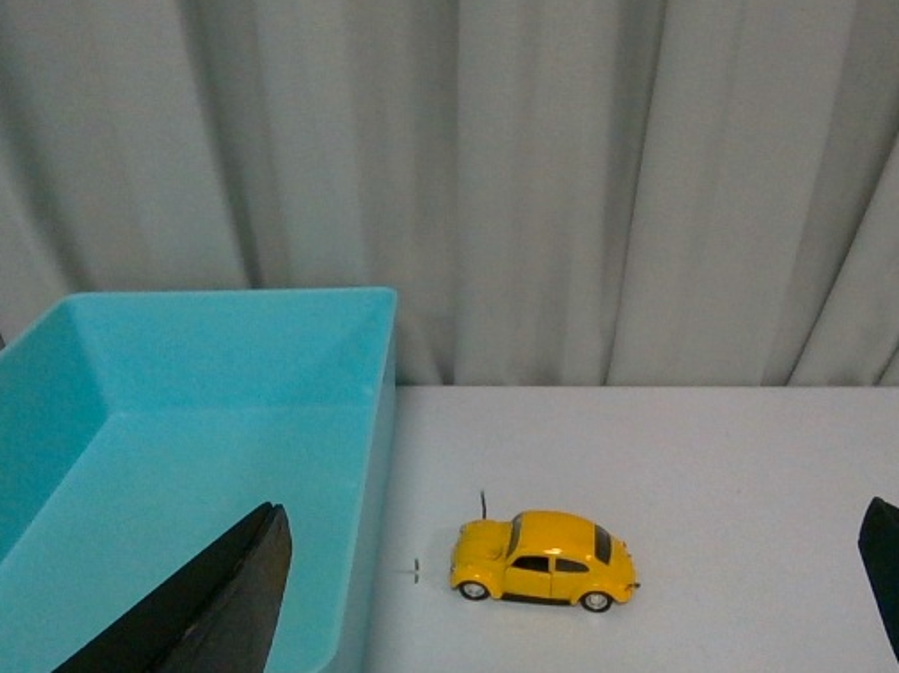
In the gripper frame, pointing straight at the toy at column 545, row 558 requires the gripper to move down.
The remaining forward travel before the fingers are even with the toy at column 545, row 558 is 0.204 metres.
